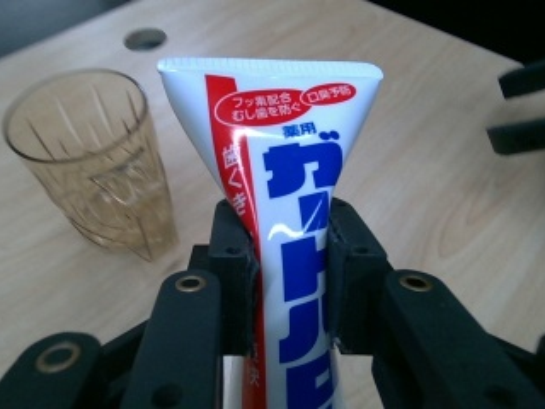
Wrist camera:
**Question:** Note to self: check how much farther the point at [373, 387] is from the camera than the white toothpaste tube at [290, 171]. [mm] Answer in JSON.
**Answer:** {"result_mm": 127}

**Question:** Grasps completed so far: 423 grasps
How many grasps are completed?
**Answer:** 423 grasps have been completed so far.

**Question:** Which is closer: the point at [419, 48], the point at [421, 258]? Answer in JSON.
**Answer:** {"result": "point at [421, 258]"}

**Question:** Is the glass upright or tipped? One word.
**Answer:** Upright

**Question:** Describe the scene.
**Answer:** A black gripper holds a white tube with red and blue Japanese print above a light wood-grain table. A clear amber-tinted tumbler stands on the table to the left. Part of a dark object shows at the right edge.

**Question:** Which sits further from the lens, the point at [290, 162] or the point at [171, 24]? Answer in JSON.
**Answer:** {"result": "point at [171, 24]"}

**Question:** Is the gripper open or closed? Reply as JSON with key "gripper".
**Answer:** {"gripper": "closed"}

